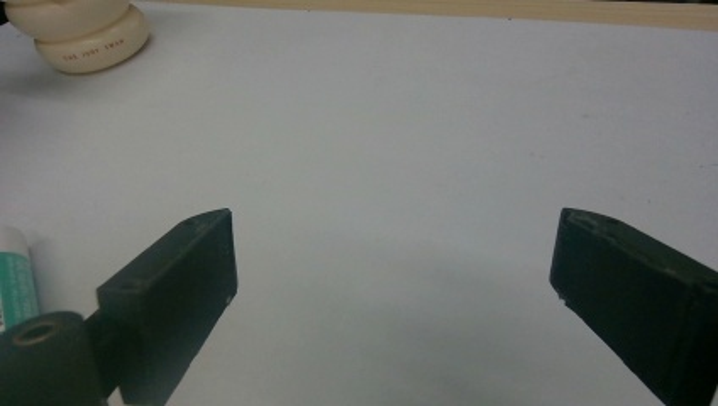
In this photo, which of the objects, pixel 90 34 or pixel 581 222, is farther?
pixel 90 34

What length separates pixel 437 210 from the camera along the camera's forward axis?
20.2cm

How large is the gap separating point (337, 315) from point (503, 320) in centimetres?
7.4

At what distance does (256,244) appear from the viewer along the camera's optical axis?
0.204m

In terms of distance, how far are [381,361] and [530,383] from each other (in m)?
0.060

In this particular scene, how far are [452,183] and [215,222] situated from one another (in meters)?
0.156

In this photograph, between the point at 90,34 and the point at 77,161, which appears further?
the point at 90,34

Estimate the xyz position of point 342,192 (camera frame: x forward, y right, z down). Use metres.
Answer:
(0.219, -0.009, -0.006)

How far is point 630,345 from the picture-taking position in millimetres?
72

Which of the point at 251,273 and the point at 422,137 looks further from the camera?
the point at 422,137

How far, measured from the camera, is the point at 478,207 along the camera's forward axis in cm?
20.0

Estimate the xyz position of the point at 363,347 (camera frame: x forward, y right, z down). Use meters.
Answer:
(0.162, 0.002, 0.064)

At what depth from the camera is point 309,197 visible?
0.723 ft

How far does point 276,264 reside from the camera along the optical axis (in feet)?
0.635

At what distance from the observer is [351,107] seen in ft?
0.881

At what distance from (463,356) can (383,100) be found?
18.1cm

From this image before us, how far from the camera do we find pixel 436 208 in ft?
0.665

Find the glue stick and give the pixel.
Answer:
[16, 271]

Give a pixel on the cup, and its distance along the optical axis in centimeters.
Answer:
[83, 32], 32.5 centimeters
